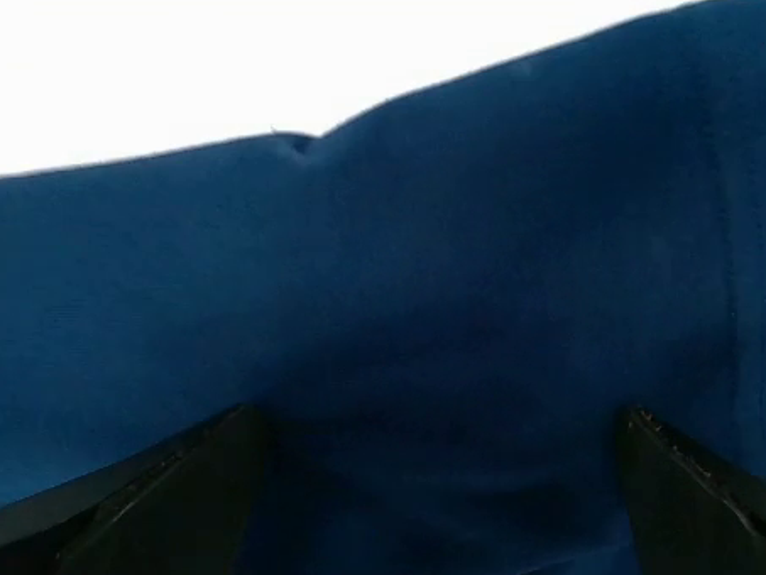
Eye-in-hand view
[request] Please report the distance between the fingertips and the navy cloth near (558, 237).
a) 3 centimetres
b) 5 centimetres
[reply] b
